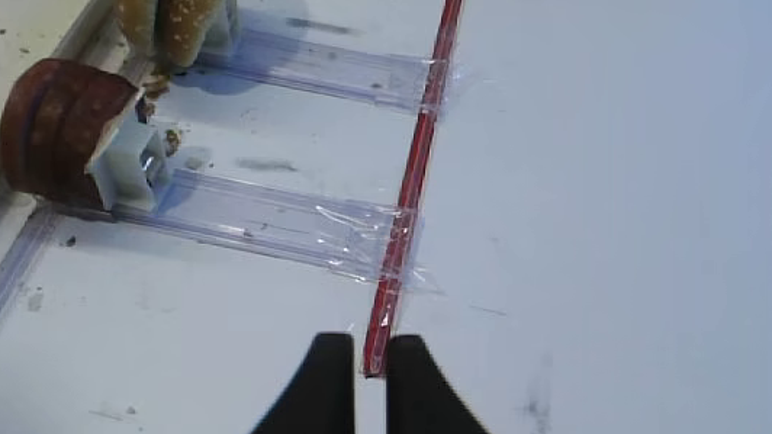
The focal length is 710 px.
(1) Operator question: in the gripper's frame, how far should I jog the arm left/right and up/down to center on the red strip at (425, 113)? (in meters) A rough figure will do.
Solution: Move the gripper 0.03 meters to the right and 0.03 meters down.
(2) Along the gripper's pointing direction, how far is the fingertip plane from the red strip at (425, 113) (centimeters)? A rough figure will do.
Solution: 28 centimeters in the pointing direction.
